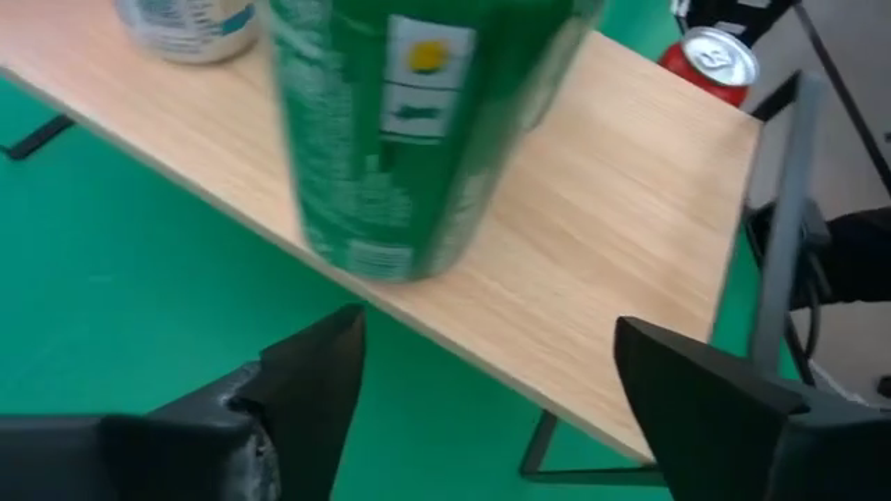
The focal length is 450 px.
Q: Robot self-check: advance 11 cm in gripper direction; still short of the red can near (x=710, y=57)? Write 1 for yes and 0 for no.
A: 1
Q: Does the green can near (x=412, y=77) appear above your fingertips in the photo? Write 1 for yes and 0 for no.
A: 1.
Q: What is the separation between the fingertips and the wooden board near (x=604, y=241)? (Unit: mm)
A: Estimated at 95 mm.
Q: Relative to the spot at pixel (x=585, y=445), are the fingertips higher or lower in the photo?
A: The fingertips are higher in the photo.
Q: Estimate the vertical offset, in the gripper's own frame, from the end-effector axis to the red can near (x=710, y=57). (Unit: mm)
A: In the end effector's frame, the vertical correction needed to align with the red can near (x=710, y=57) is 78 mm up.
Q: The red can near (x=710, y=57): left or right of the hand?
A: Should be right.
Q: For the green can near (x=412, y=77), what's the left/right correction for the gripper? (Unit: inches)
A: 0.6 in to the left to line up with the green can near (x=412, y=77).
